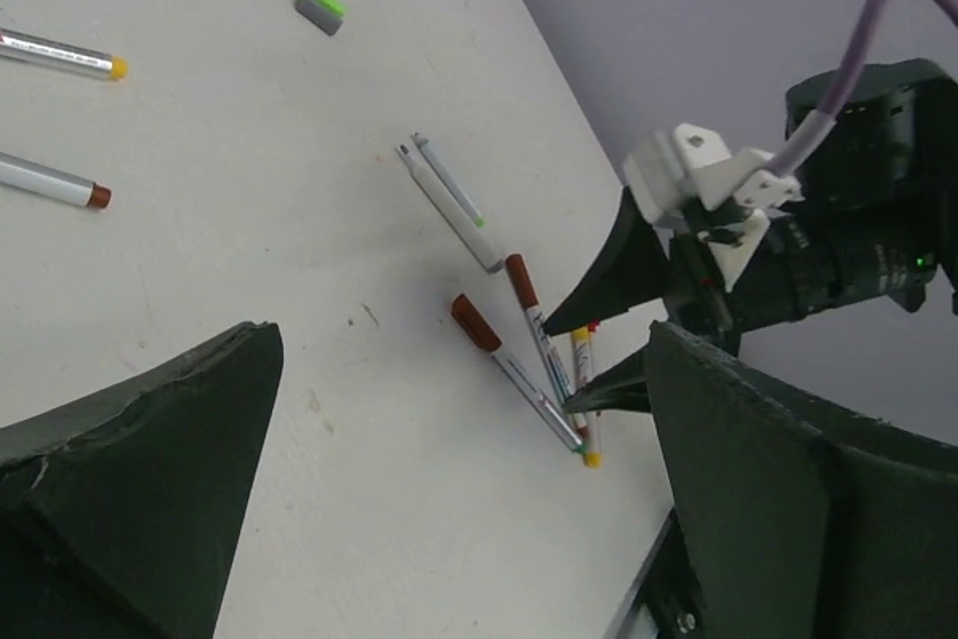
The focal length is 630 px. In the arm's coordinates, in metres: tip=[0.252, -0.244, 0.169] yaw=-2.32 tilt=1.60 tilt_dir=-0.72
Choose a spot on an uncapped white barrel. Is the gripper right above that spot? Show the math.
Uncapped white barrel: at (450, 212)
Going straight down, the gripper lands at: (164, 498)
Offset right in the image ≈ 0.124 m
Offset up in the image ≈ 0.234 m
Image right, in the arm's axes = (cos(yaw), sin(yaw)) = (cos(-2.32), sin(-2.32)) = (-0.681, -0.732)
Image up, in the arm's axes = (-sin(yaw), cos(yaw)) = (0.732, -0.681)
Move = offset right × image right + offset up × image up = 0.124 × (-0.681, -0.732) + 0.234 × (0.732, -0.681) = (0.087, -0.250) m
Goal = tip + move = (0.252, -0.244) + (0.087, -0.250) = (0.339, -0.494) m
Distance to move = √(0.087² + (-0.250)²) = 0.265 m
Lined up (within 0.02 m)? 0.265 ≥ 0.02, so no
